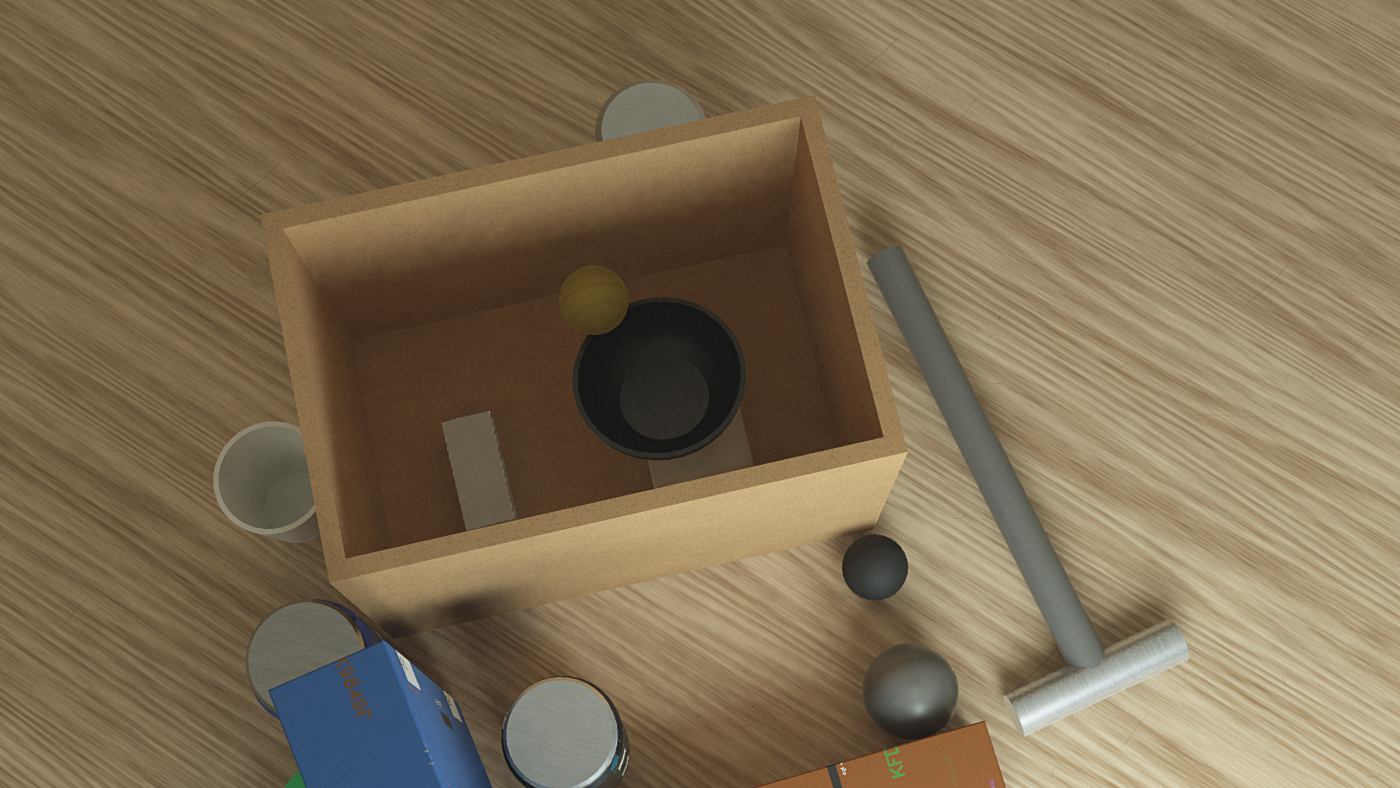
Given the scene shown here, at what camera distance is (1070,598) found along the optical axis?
4.020ft

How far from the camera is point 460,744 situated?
1.125 meters

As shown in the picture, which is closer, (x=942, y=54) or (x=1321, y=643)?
(x=1321, y=643)

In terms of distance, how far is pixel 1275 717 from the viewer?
4.042 ft

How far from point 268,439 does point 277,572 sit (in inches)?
3.75

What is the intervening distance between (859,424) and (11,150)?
0.590 meters

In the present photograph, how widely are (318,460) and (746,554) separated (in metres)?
0.303

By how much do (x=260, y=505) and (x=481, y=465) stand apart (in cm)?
14.1

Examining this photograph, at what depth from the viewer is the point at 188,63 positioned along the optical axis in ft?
4.383

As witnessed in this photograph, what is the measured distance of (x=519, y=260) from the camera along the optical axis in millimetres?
1214

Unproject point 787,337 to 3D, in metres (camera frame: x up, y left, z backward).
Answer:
(0.035, -0.055, -1.287)

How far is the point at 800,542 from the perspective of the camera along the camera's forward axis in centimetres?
124.5

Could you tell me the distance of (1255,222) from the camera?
1.308 m

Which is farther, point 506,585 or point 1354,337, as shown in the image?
point 1354,337

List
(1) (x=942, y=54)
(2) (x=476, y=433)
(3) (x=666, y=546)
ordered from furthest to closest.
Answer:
(1) (x=942, y=54) > (2) (x=476, y=433) > (3) (x=666, y=546)

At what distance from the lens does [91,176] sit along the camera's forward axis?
1.317 m

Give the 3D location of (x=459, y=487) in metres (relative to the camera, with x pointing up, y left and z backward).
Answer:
(-0.056, 0.144, -1.228)
